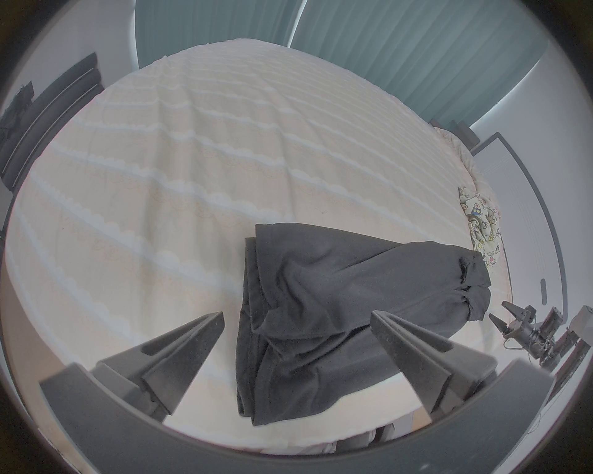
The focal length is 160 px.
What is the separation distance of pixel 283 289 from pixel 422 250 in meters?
0.21

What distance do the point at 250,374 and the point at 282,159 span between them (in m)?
0.24

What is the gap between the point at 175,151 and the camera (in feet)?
0.52

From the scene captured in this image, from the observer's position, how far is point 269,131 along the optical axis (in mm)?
218

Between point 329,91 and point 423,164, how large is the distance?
365 mm

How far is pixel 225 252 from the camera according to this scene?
141mm

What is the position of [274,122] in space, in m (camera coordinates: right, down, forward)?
(-0.035, -0.192, 0.231)

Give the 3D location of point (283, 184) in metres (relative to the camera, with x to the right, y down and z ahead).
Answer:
(-0.015, -0.063, 0.188)

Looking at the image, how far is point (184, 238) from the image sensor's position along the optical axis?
0.434 feet

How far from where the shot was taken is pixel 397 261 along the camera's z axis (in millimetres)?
184

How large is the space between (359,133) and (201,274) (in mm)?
395

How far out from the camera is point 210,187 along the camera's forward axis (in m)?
0.16

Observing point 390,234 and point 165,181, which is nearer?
point 165,181

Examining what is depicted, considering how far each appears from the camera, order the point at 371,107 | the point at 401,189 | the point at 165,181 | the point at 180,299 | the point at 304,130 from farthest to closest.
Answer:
the point at 371,107
the point at 401,189
the point at 304,130
the point at 165,181
the point at 180,299

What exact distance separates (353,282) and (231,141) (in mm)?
232

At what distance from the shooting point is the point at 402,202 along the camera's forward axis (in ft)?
0.86

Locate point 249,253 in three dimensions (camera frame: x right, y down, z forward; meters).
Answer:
(-0.042, 0.015, 0.142)

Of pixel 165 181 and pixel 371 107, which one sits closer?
pixel 165 181

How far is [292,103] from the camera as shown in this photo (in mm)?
276

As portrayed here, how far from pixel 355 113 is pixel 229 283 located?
1.618 feet

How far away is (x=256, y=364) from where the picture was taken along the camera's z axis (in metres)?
0.11

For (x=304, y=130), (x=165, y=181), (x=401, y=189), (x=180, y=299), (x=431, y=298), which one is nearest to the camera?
(x=180, y=299)

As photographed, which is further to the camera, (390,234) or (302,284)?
(390,234)
